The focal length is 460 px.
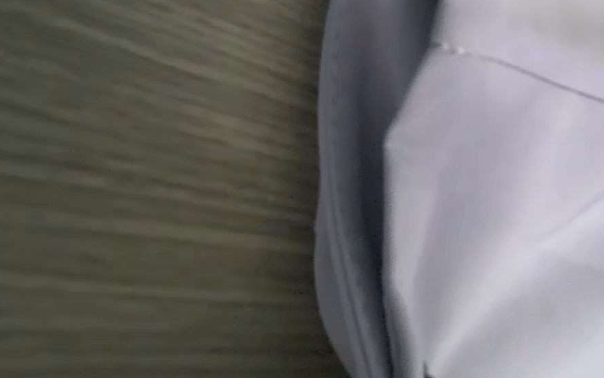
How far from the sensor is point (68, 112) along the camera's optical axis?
0.081 meters

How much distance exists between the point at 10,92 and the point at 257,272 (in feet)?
0.159

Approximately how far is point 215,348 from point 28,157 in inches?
1.71

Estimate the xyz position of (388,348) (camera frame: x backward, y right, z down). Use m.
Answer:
(-0.086, 0.017, 0.027)

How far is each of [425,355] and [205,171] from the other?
65 mm

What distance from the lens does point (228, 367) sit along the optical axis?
9.4 cm

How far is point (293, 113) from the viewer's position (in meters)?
0.094

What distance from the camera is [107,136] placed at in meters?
0.083

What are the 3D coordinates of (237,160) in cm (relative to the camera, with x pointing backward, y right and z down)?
(-9.1, -1.1, -0.6)

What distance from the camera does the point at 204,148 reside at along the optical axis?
0.089 metres

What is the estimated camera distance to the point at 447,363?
0.360ft

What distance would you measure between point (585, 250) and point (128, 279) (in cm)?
10.1

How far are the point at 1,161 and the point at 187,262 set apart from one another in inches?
1.23

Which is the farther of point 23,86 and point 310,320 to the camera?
point 310,320

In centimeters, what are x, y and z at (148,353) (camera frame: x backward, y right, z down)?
(-8.9, -2.5, 2.6)

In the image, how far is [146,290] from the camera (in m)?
0.088

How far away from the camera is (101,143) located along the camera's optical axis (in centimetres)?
8.3

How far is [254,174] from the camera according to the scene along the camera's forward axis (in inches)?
3.65

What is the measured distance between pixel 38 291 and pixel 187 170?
27mm
